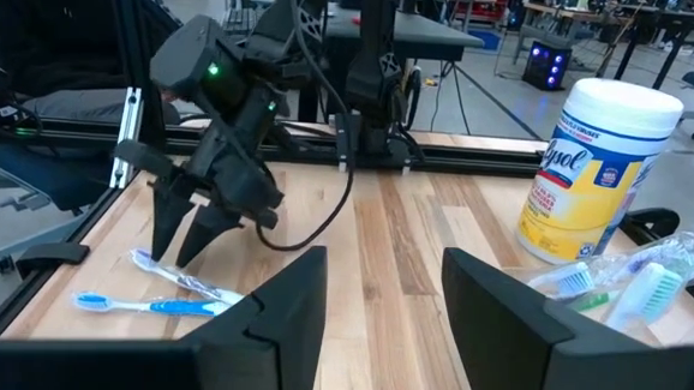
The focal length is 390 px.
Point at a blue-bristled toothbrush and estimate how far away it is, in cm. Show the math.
Pixel: (570, 277)
Endpoints: (555, 270), (566, 297)
Size in the image = sqrt((566 - 555)**2 + (297 - 270)**2) = 29 px
True size ~ 1.8 cm
Distance from the camera = focal length * true size / size in the image = 390 * 1.8 / 29 = 24.2 cm
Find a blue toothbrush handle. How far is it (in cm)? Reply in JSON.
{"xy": [171, 307], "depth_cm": 36.7}
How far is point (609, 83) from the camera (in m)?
0.443
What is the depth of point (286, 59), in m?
0.384
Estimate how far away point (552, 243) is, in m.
0.474
